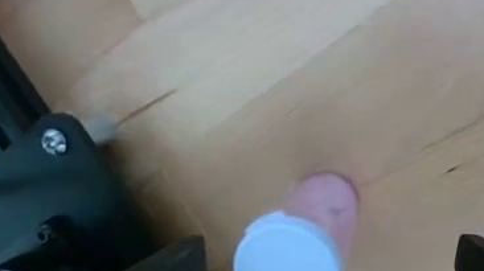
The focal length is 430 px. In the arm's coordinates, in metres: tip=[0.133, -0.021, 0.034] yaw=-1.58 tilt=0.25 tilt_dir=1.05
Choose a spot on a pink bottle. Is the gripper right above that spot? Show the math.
Pink bottle: pixel (299, 255)
Going straight down, the gripper lands at: (327, 257)
Gap right in the picture: about -0.005 m
Gap up in the picture: about 0.004 m
Picture right, in the arm's axes = (cos(yaw), sin(yaw)) = (cos(-1.58), sin(-1.58)) = (-0.009, -1.000)
Picture up, in the arm's axes = (-sin(yaw), cos(yaw)) = (1.000, -0.009)
Move = gap right * picture right + gap up * picture up = -0.005 * (-0.009, -1.000) + 0.004 * (1.000, -0.009) = (0.004, 0.005) m
Target = tip + move = (0.133, -0.021) + (0.004, 0.005) = (0.137, -0.016) m
Distance to move = sqrt(0.004^2 + 0.005^2) = 0.006 m
Lined up (within 0.02 m)? 0.006 < 0.02, so yes
